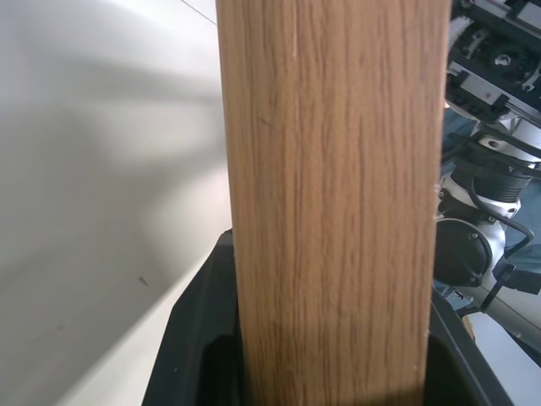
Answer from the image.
<question>camera to the surface at (391, 222) distance pls</question>
<answer>0.052 m</answer>
<question>Can you tell how far the surface at (261, 79) is from the camera?</question>
<answer>0.050 m</answer>
<question>distance camera the surface at (494, 307)</question>
<answer>0.298 m</answer>
<question>From the camera's point of view, is the surface at (173, 314) or the surface at (488, 224) farther away?</question>
<answer>the surface at (488, 224)</answer>
<question>Depth reading at the surface at (442, 206)?</question>
<answer>0.296 m</answer>
<question>How far is the surface at (494, 150) from me, looking through this camera?</question>
<answer>0.263 m</answer>
